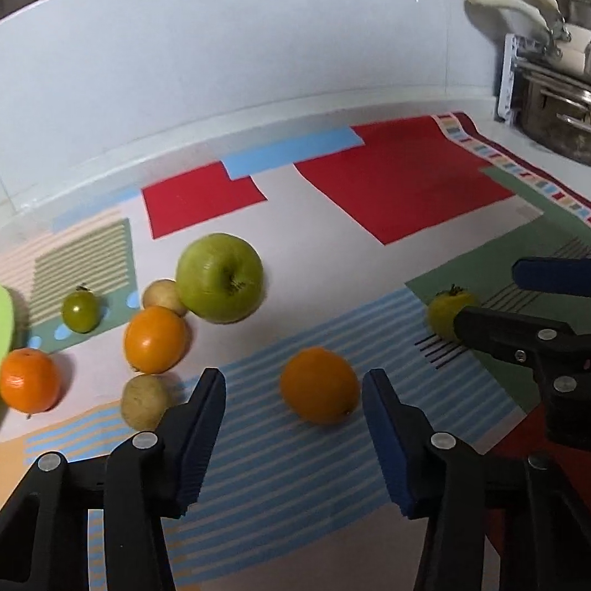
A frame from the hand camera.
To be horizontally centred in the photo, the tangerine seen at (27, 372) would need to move right.
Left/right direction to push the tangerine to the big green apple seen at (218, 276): right.
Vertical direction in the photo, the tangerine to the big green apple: up.
